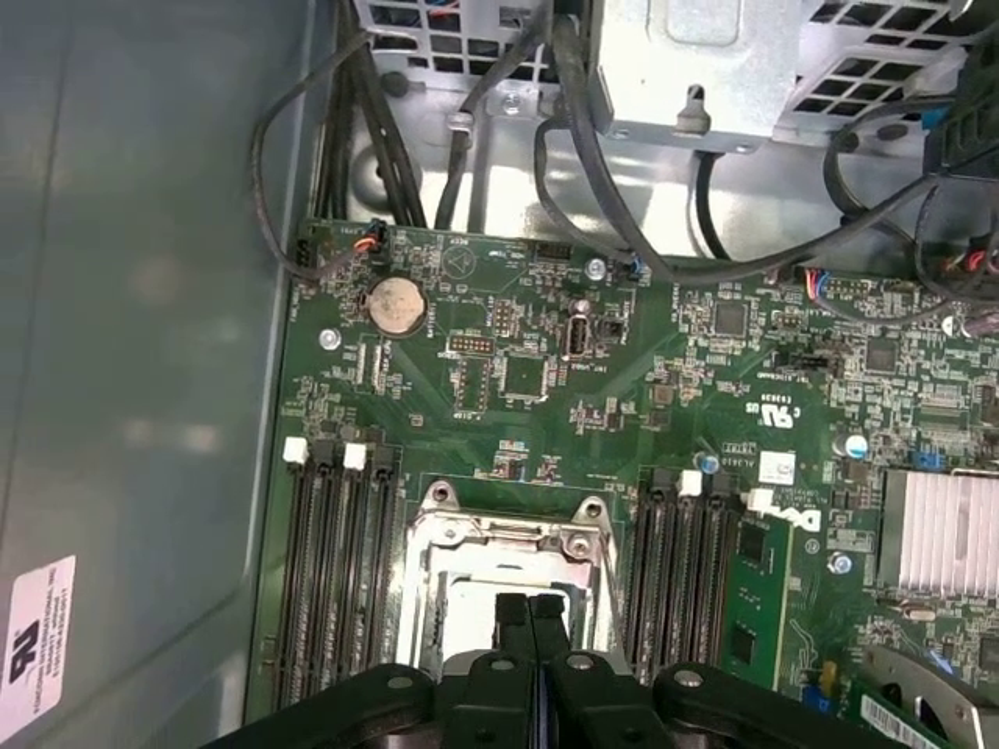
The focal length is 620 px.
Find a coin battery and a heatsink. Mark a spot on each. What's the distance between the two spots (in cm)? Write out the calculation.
Coin battery: at (392, 305), depth ≈ 22.1 cm
Heatsink: at (937, 529), depth ≈ 21.7 cm
Difference in the image plane ≈ 20.9 cm
Depth difference = 22.1 − 21.7 = 0.4 cm
Distance = √(difference in the image plane² + depth difference²) = √(20.9² + 0.4²) = 20.9 cm
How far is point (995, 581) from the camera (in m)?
0.219
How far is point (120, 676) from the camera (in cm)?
14.5
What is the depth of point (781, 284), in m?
0.230
